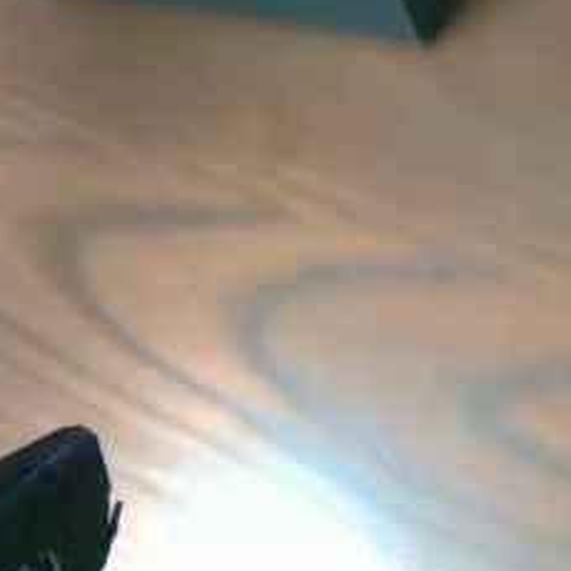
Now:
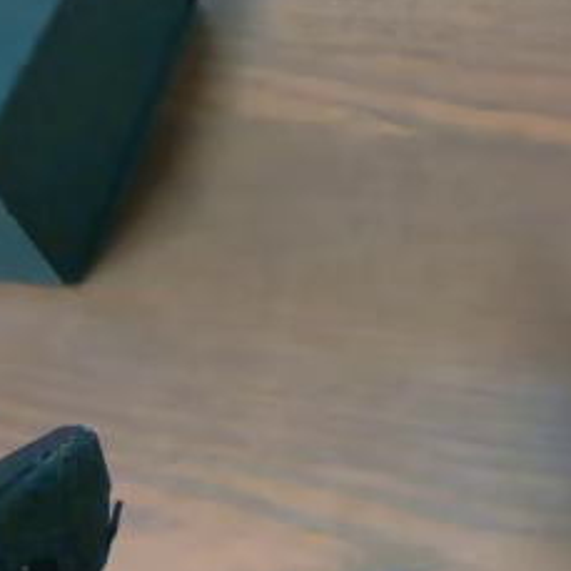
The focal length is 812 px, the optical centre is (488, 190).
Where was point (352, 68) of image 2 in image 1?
out of view
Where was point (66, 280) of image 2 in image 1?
[422, 39]
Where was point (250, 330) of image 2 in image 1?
out of view
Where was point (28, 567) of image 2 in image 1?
on the gripper
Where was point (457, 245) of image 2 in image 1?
out of view
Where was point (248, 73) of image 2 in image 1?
out of view
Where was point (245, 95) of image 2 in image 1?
out of view
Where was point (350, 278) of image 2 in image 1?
out of view
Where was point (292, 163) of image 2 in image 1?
out of view
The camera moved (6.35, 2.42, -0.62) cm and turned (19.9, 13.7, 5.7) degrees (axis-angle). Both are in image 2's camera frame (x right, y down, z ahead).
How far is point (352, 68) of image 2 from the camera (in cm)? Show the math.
In image 1: out of view, so can't triangulate
Depth by eye ~ 40.2 cm
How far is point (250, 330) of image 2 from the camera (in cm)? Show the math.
In image 1: out of view, so can't triangulate
Depth by eye ~ 31.3 cm
